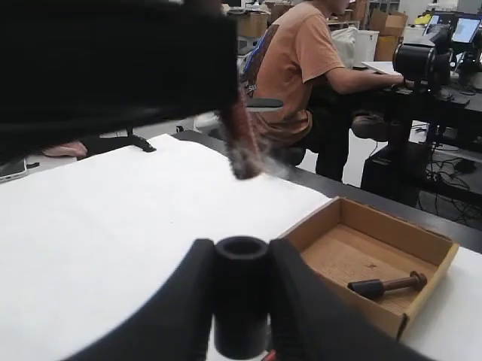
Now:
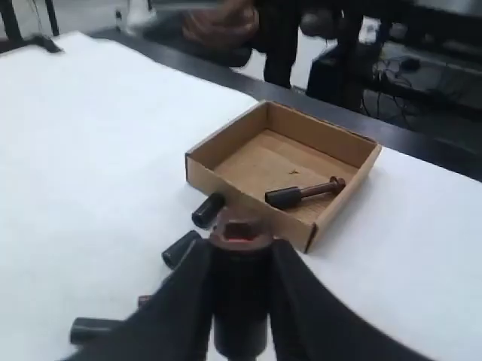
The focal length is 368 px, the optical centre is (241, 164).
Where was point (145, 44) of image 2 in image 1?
[220, 145]
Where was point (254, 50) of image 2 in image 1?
[307, 150]
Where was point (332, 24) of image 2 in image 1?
[385, 126]
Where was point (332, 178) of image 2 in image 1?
[412, 273]
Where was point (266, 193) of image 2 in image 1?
[350, 283]
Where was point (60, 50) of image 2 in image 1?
[153, 149]
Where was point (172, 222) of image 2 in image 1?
hidden
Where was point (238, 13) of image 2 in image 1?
[293, 115]
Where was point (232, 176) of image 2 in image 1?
[312, 266]
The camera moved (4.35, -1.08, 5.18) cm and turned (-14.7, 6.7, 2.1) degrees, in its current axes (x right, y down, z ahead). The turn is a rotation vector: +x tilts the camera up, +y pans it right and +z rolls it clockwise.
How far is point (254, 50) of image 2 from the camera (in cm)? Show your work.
Match in image 1: (307, 150)
Lens distortion: small
Without the rotation = (307, 150) rotated by (14.7, -6.7, -2.1) degrees = (263, 51)
Shift in x = 263 − 254 = 9 px, too small to triangulate
Depth by eye ≈ 160.3 cm
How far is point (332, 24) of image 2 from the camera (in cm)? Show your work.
Match in image 1: (385, 126)
Lens distortion: small
Without the rotation = (385, 126) rotated by (14.7, -6.7, -2.1) degrees = (341, 24)
Shift in x = 341 − 332 = 9 px, too small to triangulate
Depth by eye ≈ 154.8 cm
